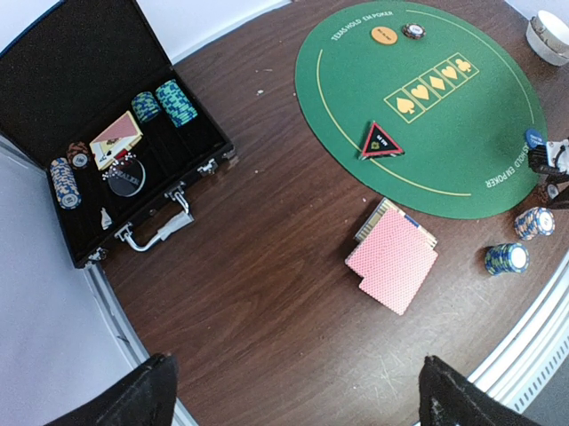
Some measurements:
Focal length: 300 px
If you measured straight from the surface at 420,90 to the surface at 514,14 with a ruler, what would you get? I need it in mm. 489
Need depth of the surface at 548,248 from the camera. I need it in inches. 14.0
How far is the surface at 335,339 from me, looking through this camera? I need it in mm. 351
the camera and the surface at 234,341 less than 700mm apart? yes
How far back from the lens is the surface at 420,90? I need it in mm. 432
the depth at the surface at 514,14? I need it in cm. 49.5
